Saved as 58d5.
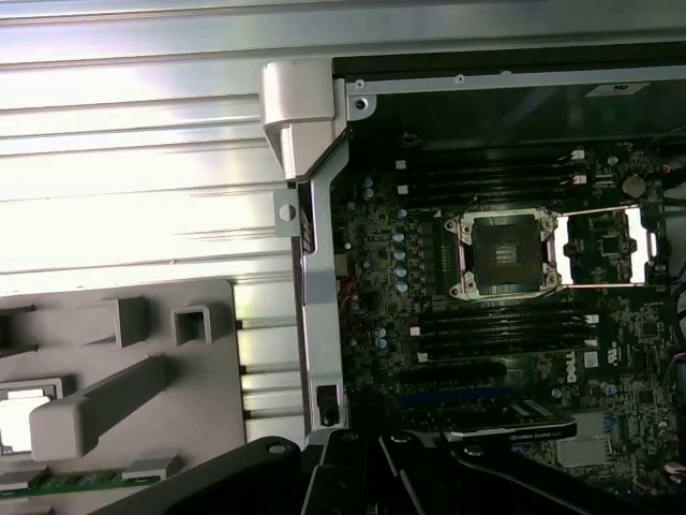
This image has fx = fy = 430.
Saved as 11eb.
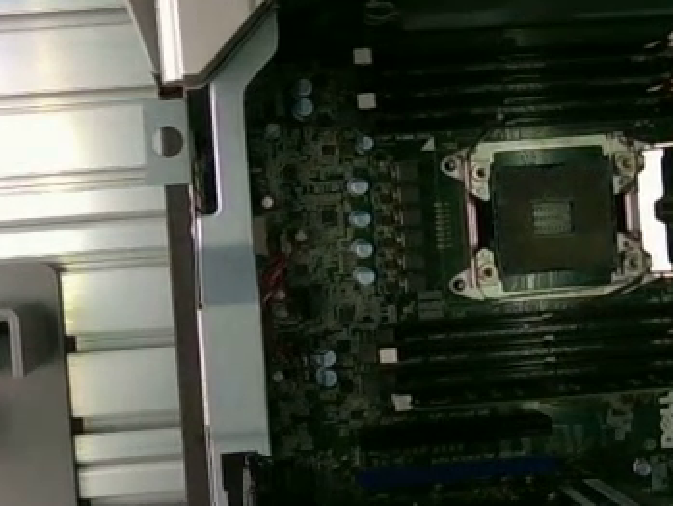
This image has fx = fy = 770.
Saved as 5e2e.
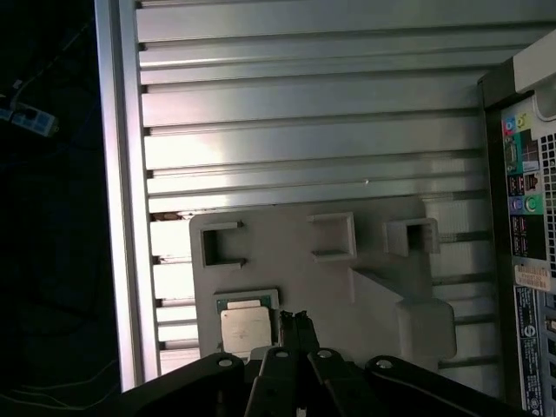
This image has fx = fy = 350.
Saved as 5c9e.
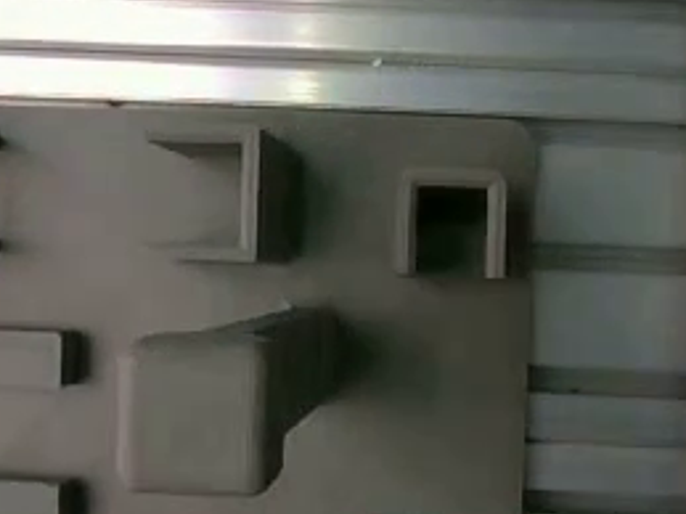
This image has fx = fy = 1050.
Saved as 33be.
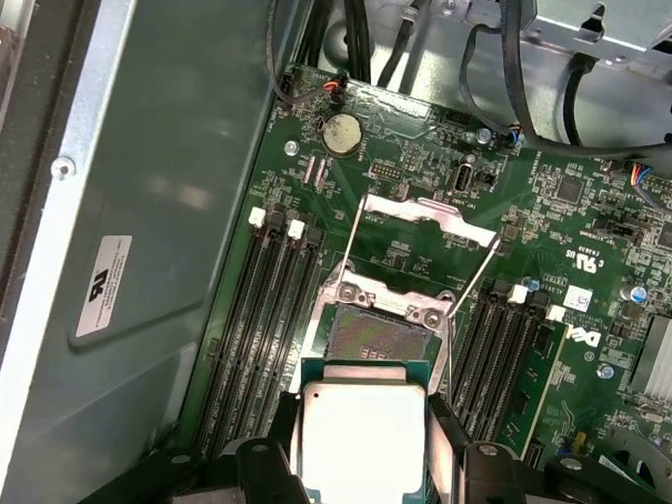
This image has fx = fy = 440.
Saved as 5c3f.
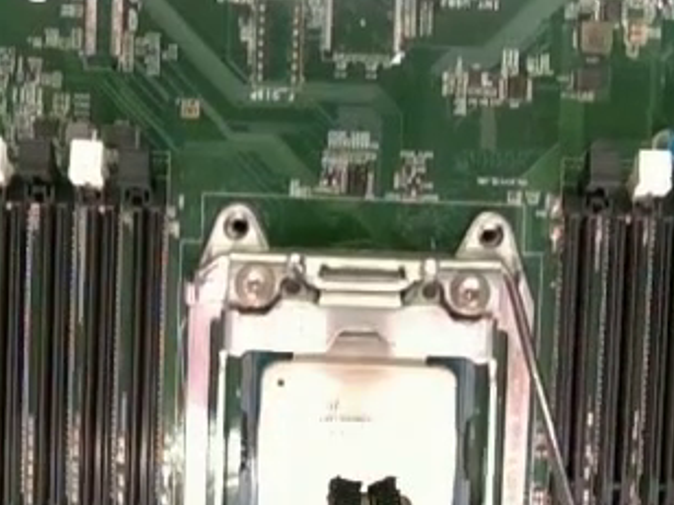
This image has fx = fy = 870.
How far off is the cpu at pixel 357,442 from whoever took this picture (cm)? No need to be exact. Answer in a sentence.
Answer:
It's about 19cm away.
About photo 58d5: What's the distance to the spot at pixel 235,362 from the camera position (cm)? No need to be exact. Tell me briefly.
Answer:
Somewhere near 37cm.
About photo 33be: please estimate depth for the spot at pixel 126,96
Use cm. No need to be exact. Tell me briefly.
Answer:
Approximately 11cm.
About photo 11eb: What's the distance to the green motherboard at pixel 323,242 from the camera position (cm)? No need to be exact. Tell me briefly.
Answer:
36cm.
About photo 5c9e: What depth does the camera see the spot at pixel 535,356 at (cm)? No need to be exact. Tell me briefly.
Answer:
About 33cm.
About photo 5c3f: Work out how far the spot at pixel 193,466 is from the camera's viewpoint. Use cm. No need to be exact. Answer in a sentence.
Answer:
I'd say 20cm.
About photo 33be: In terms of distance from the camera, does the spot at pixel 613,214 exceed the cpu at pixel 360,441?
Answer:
Yes
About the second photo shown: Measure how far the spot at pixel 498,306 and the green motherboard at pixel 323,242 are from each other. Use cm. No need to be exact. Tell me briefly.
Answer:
Best guess: 9cm.
